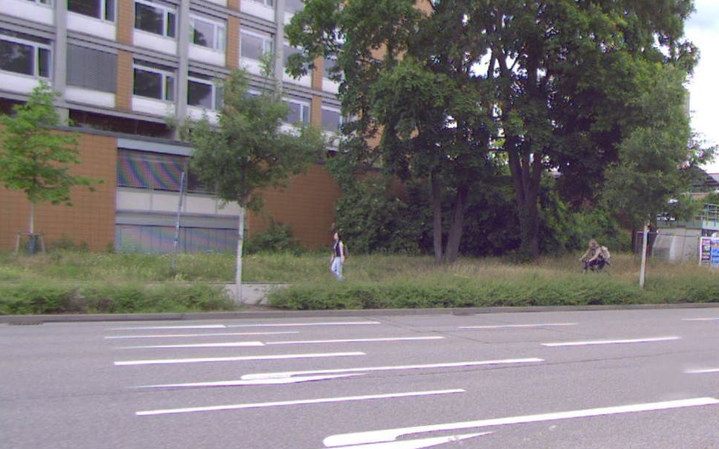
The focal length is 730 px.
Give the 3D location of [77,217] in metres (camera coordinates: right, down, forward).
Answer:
(-10.44, -0.21, 29.71)

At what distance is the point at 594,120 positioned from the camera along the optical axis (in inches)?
967

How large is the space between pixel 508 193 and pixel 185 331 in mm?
27272

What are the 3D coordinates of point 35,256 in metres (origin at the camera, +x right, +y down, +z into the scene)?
(-9.29, 0.96, 23.17)

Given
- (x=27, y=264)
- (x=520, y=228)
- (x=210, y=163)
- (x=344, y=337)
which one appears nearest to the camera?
(x=344, y=337)

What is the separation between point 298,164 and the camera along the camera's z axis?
16234 millimetres

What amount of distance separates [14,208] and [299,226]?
1205cm

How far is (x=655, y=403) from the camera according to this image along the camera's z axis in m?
6.23

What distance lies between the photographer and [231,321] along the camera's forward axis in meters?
14.4

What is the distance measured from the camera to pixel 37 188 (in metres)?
23.4

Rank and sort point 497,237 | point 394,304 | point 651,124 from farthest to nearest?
point 497,237 → point 651,124 → point 394,304

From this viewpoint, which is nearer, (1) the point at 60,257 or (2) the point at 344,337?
(2) the point at 344,337

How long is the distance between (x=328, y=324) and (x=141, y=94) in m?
34.4

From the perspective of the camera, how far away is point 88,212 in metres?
29.9

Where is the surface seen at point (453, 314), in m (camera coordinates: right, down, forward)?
(2.09, 1.92, 15.98)

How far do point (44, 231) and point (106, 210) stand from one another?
7.45ft

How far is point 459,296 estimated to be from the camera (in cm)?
1744

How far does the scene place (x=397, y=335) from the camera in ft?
38.9

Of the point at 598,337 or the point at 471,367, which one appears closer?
the point at 471,367

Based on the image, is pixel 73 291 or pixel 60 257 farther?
pixel 60 257

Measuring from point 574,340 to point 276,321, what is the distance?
576 centimetres

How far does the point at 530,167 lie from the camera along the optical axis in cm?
3277

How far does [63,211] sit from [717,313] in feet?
76.9
